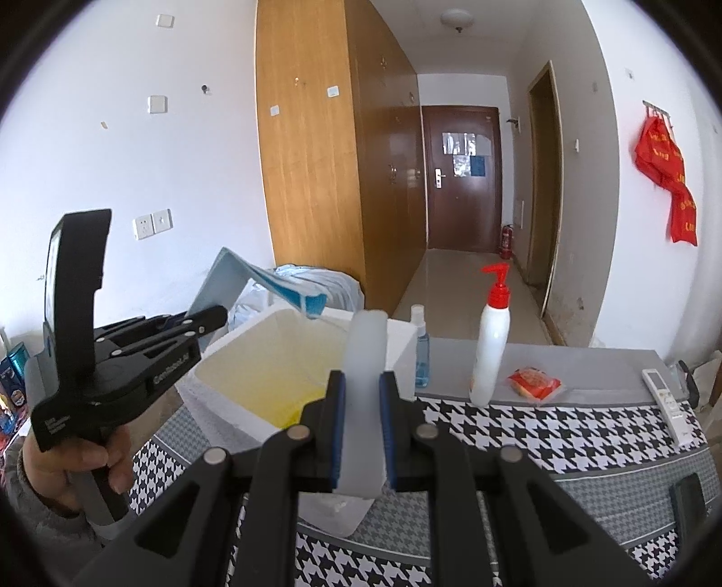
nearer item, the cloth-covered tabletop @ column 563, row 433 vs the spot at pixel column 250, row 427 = spot at pixel column 250, row 427
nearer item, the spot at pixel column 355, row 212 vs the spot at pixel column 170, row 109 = spot at pixel column 170, row 109
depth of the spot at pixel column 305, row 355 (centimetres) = 33.2
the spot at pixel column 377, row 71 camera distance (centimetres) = 135.0
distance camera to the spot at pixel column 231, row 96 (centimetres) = 102.5
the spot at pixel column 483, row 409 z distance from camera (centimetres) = 35.0
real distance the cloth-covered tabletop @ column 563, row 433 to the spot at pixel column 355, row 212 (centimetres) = 129.8
